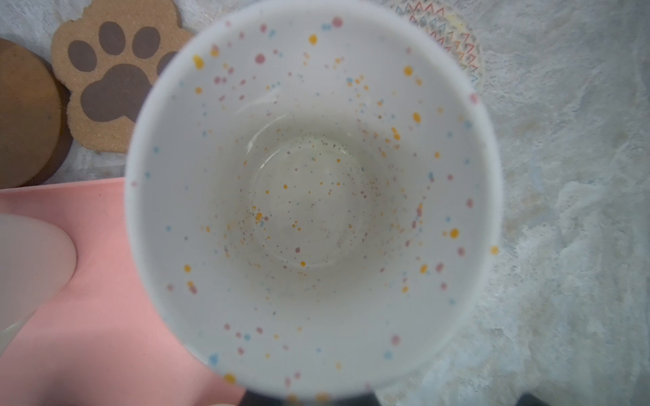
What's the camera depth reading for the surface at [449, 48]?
17.6 cm
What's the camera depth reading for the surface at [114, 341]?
18.7 cm
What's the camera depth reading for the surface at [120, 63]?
17.7 cm
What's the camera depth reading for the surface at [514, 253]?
18.7 cm
